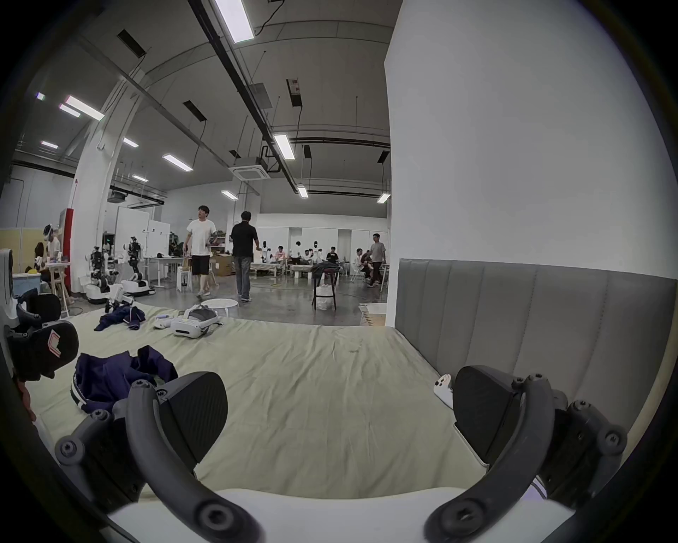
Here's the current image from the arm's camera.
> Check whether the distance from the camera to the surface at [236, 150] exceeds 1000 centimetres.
No.
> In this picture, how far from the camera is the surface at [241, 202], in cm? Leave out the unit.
743.4
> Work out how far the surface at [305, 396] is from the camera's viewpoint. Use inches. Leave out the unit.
18.4
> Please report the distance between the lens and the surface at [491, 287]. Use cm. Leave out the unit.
38.7
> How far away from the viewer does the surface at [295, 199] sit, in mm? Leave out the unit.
7592
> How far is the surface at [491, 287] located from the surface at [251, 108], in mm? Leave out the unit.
4510
